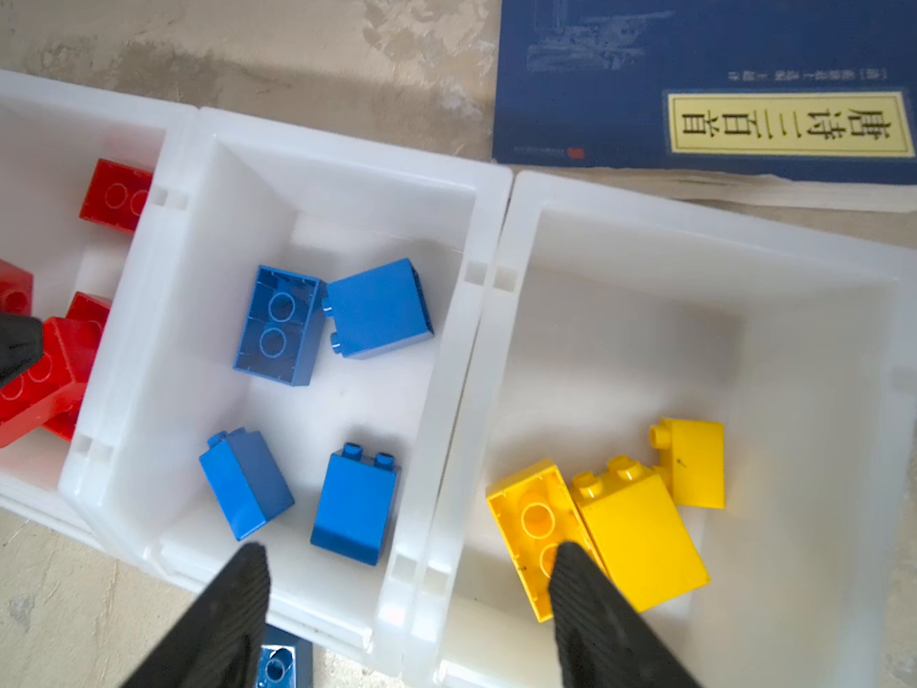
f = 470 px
Picture-wise, is the yellow lego seen at <535, 513> up or down from the square blue brick seen at <373, 303>?
Down.
If the yellow lego seen at <535, 513> stays put, must the gripper move to the right to align with it? True or false?
True.
Compared with the yellow lego seen at <535, 513>, is the square blue brick seen at <373, 303> on the right or the left in the picture?
Left.
If the gripper moves 70 millimeters straight forward, do its fingertips undershoot the position level with the square blue brick seen at <373, 303>? True or false?
True.
